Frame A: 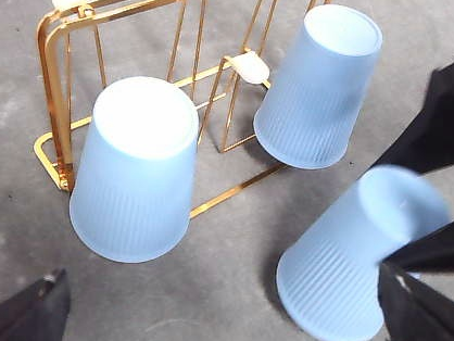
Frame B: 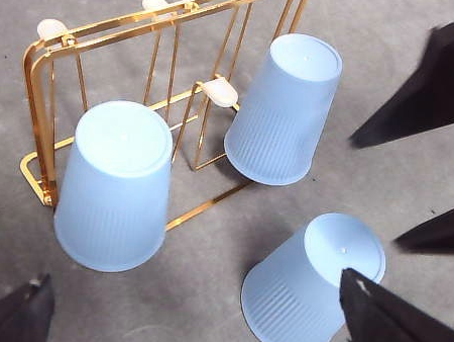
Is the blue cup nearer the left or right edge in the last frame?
Left.
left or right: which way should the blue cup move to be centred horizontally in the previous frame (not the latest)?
Left.
